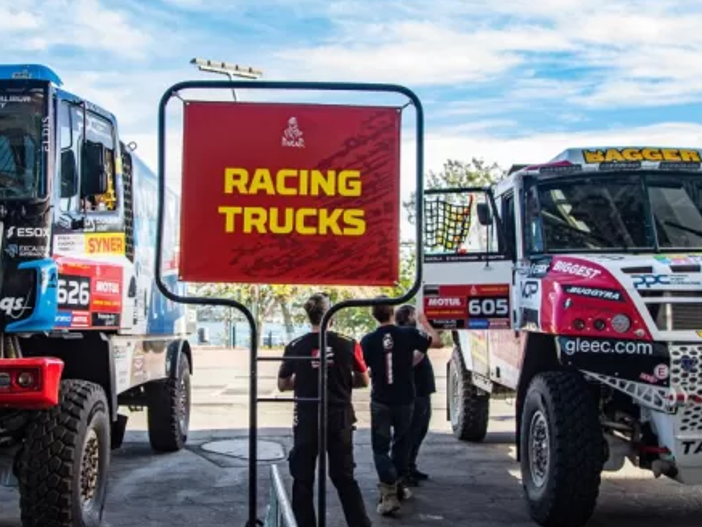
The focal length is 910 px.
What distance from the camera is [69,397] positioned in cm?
623

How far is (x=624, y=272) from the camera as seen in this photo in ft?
22.5

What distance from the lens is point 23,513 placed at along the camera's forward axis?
5.97 metres

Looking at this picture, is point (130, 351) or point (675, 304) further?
point (130, 351)

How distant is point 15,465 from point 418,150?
378cm

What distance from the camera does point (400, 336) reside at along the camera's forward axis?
7.66 metres

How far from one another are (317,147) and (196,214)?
0.70 m

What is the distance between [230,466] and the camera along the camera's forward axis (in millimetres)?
9830

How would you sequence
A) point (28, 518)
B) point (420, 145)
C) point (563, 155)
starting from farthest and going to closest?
point (563, 155) → point (28, 518) → point (420, 145)

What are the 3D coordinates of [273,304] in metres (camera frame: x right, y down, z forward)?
(-3.59, 1.90, 41.79)

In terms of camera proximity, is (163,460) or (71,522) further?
(163,460)

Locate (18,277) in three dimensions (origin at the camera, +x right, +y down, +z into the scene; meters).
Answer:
(-2.18, 0.09, 5.82)

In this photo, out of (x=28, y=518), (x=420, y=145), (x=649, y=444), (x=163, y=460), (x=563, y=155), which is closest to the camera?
(x=420, y=145)

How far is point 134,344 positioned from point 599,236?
4.31 m

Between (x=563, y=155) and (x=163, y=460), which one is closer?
(x=563, y=155)

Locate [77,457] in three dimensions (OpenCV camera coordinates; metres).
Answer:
(-1.86, 1.32, 6.05)

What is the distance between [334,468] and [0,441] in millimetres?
2467

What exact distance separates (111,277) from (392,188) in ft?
11.1

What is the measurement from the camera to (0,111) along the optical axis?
617 cm

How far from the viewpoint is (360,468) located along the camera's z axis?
32.3 feet

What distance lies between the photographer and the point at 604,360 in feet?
22.2

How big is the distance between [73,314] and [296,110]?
2.73m

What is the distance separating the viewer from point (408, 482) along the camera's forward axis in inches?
347
